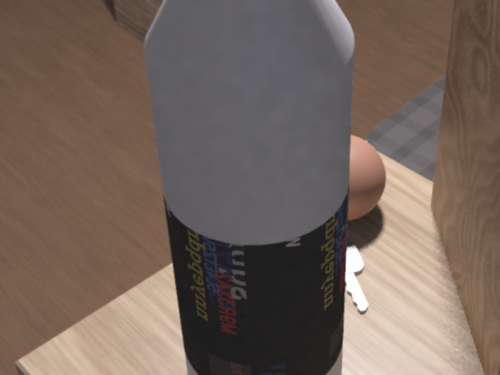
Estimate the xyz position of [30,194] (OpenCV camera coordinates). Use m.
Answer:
(-0.383, 0.013, 1.732)

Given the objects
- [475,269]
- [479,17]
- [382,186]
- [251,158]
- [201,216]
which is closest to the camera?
[251,158]

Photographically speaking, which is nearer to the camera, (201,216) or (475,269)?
(201,216)

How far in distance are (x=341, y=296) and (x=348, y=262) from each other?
131 millimetres

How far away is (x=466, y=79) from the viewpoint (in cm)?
54.9

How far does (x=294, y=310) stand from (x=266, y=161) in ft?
0.319

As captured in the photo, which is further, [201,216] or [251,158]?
[201,216]

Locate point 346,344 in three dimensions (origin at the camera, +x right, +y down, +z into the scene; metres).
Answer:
(0.057, 0.093, 0.587)

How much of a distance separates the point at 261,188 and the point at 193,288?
0.277 feet

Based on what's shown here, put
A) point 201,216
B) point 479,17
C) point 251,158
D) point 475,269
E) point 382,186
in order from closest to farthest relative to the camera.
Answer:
1. point 251,158
2. point 201,216
3. point 479,17
4. point 475,269
5. point 382,186

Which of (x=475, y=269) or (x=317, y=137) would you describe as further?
(x=475, y=269)

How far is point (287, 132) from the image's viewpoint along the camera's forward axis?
1.294 ft

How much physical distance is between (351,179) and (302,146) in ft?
0.739

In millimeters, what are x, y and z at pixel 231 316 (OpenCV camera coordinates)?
(-9, 61, 470)

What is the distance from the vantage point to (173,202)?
444mm

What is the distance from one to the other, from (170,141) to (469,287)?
24.6cm

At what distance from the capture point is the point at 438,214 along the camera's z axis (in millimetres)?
647

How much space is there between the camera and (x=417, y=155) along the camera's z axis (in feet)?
2.321

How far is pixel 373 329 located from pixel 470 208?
0.095 metres

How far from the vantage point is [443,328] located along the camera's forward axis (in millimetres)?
592

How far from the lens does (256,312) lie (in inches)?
18.30

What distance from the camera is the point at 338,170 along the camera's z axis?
0.432m

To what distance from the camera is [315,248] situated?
448 mm
